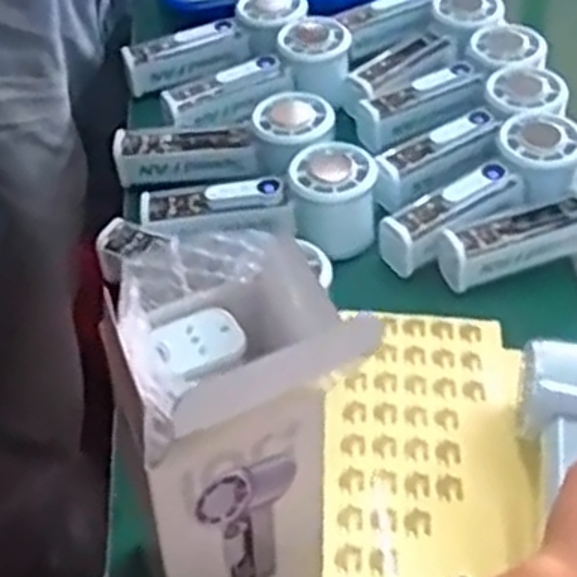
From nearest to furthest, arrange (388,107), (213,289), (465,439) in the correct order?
(213,289) → (465,439) → (388,107)

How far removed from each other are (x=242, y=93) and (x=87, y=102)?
0.204 m

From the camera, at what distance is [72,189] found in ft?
2.746

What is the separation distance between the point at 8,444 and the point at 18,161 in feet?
1.106

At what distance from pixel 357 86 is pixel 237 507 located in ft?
1.407

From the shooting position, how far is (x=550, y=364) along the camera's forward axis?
51.6 centimetres

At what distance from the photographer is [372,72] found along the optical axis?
0.731 m

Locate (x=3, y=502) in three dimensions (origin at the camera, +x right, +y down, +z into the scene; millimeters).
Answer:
(-298, 223, 1016)

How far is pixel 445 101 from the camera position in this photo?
0.705 m

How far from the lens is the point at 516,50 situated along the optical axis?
707 mm

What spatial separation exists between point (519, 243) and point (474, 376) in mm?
94

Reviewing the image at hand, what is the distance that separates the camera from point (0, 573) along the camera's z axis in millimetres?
1038

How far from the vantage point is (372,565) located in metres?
0.483

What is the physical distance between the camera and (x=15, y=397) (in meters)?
0.939

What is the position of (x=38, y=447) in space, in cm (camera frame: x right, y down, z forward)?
(-24.8, 15.6, 95.9)

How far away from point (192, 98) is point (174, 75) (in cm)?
5.6

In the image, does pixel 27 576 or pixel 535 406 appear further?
pixel 27 576

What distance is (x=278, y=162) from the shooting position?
635mm

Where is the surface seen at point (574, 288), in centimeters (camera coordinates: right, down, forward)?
(18.9, -0.1, 63.2)

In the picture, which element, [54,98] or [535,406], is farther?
[54,98]

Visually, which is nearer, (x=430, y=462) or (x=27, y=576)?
(x=430, y=462)

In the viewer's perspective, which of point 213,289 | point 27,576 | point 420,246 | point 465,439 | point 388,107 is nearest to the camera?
point 213,289

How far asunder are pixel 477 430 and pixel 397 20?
1.285 feet
